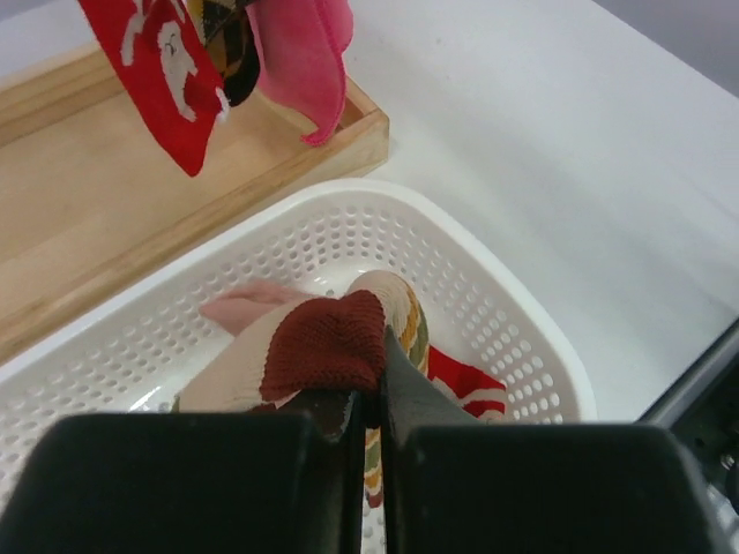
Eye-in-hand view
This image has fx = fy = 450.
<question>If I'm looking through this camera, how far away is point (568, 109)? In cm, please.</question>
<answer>45 cm.</answer>
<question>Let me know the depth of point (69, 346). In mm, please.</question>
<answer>255 mm.</answer>
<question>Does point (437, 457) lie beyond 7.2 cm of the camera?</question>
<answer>No.</answer>
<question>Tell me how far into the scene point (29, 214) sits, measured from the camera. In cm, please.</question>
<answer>38 cm.</answer>
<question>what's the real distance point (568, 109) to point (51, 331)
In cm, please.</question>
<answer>49 cm.</answer>
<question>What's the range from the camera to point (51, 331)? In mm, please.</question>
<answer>304 mm.</answer>
